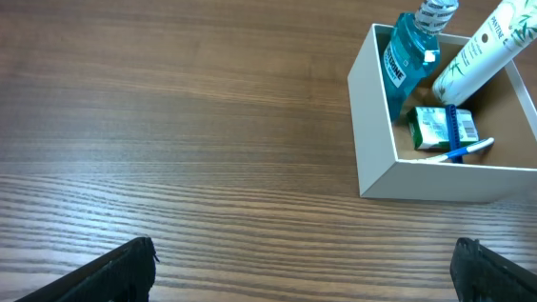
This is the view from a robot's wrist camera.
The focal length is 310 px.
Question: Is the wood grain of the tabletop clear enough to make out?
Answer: Yes, the image is sharp enough to show the lines of the wood grain.

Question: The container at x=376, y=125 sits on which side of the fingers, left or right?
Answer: right

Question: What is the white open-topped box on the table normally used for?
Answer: It is used to hold and store small items together.

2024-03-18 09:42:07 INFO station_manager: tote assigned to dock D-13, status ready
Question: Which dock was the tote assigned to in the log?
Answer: Dock D-13

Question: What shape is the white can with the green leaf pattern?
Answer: A long cylinder

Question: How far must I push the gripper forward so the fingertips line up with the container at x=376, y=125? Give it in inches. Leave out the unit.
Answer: 9.2

